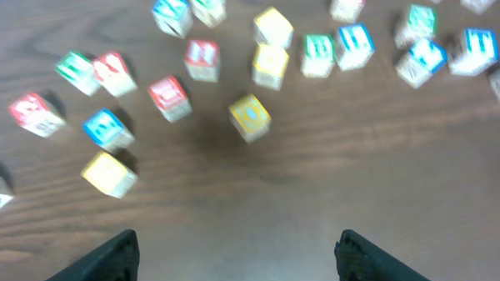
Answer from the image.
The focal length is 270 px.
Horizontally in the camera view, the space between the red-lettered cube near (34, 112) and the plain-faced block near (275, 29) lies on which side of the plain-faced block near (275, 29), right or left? left
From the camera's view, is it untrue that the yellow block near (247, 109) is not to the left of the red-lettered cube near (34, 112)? no
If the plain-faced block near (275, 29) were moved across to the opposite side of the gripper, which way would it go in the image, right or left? left
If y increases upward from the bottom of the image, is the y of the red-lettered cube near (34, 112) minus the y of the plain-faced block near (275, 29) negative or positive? negative
